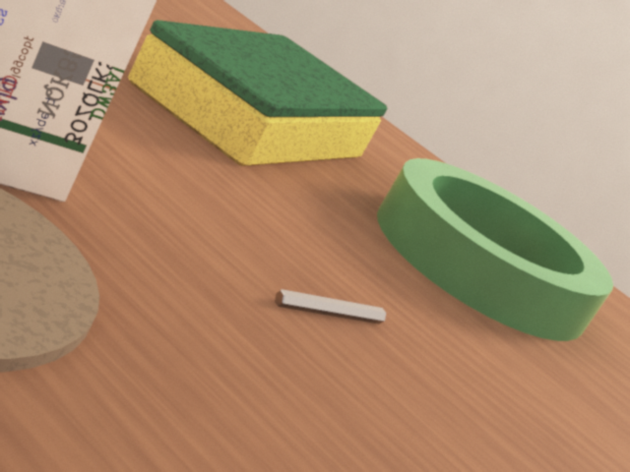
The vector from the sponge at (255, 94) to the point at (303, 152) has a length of 52 mm.
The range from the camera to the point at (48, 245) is 308 mm.
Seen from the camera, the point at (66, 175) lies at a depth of 339 mm.
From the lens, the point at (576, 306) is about 445 mm away.
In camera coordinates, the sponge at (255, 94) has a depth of 441 mm.
